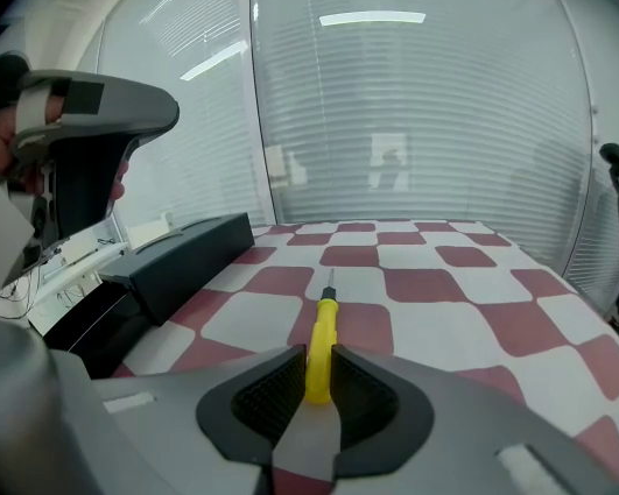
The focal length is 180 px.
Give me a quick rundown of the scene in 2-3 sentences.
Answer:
A wrist or gripper camera looks across a surface with a red and white checkered covering, with a small yellow-handled tool between the jaws. A dark box-shaped object sits on the left, and a hand holds a grey and black device above it. Behind are glass panels with white blinds and reflections of ceiling lights.
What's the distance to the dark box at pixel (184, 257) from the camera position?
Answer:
Its depth is about 19.5 cm.
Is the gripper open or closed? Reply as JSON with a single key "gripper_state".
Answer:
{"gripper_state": "closed"}
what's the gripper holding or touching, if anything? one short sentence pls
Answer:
It's holding a small screwdriver by its yellow handle.
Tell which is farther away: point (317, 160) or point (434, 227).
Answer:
It would be point (317, 160).
